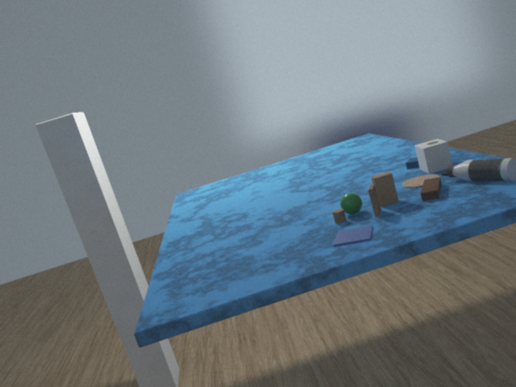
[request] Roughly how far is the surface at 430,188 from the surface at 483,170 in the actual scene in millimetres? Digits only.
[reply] 117
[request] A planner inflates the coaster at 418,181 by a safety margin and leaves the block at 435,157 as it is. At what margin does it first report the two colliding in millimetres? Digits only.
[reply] 22
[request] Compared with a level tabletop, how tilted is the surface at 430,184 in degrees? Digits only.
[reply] 0
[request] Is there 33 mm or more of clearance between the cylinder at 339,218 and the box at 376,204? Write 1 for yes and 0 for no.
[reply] 1
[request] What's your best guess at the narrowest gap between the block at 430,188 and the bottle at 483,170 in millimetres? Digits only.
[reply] 18
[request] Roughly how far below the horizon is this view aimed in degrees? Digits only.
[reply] 12
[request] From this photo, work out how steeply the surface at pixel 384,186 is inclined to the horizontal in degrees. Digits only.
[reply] 90
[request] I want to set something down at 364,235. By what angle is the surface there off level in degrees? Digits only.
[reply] 1
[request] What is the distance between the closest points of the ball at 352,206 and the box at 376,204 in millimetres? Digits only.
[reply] 31
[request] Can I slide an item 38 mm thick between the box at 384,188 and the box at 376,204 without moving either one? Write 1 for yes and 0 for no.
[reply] 0
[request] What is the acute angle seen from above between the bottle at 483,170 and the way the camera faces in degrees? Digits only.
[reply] 31
